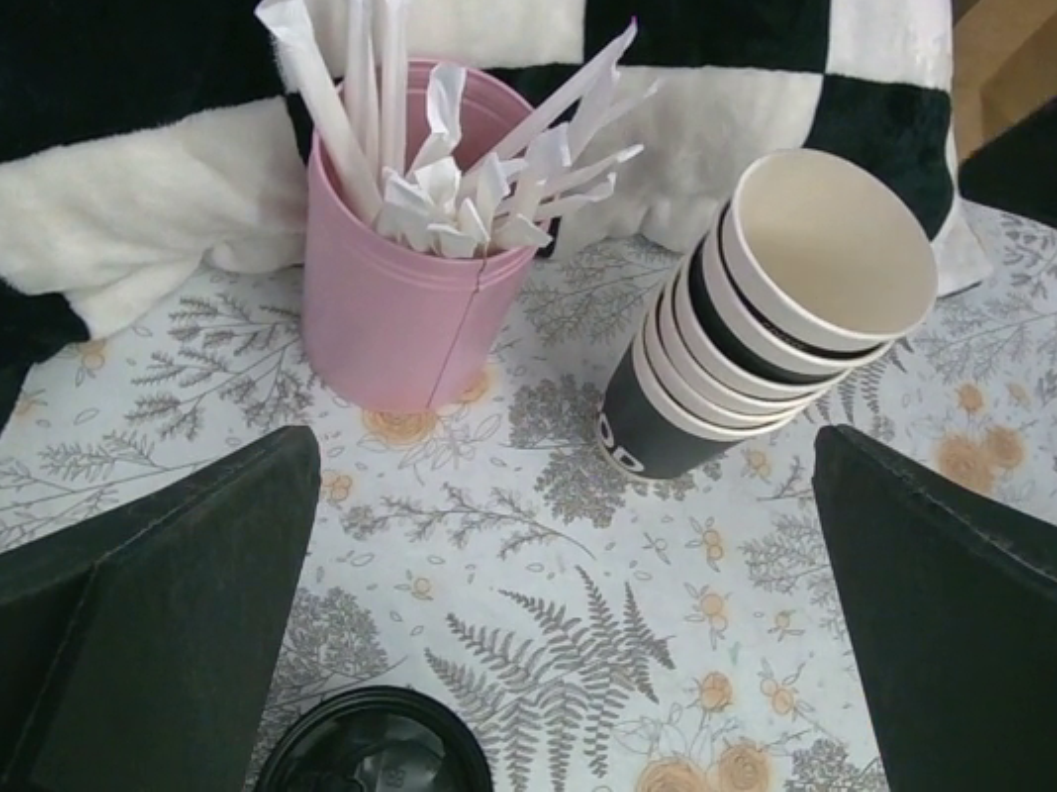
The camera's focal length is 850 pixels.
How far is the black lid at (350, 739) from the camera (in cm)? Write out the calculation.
True size ≈ 7.7 cm
Opposite edges: (282, 739), (476, 739)
Size in pixels = 476 - 282 = 194 px
Distance from the camera = focal length × true size / size in pixels = 850 × 7.7 / 194 = 33.7 cm
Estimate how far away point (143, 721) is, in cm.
8.9
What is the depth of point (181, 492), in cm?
10.9
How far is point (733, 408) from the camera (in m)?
0.373
